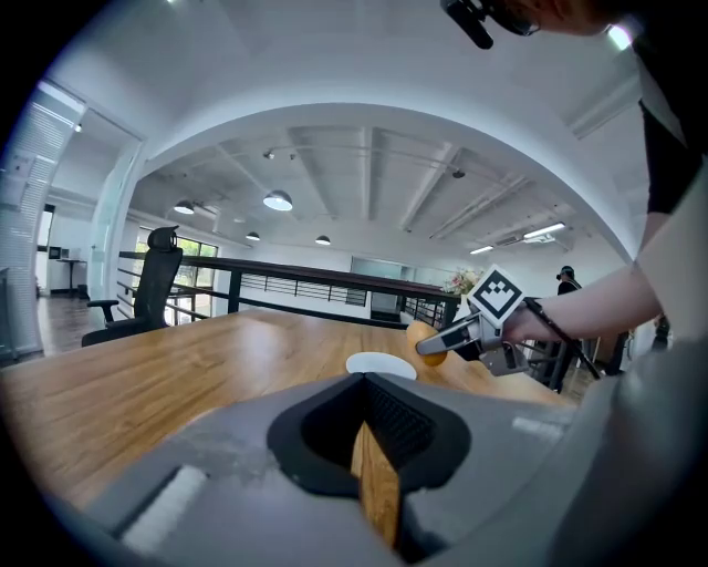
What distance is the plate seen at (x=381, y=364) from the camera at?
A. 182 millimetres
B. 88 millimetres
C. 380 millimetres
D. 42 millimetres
C
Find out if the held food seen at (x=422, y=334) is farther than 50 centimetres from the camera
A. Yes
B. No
B
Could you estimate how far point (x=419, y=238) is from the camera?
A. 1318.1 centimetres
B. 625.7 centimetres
B
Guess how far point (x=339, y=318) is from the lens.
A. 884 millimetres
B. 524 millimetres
A
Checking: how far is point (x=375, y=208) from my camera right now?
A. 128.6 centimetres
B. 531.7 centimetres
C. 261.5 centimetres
B
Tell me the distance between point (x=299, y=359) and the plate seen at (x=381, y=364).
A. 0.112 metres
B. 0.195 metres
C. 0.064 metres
B
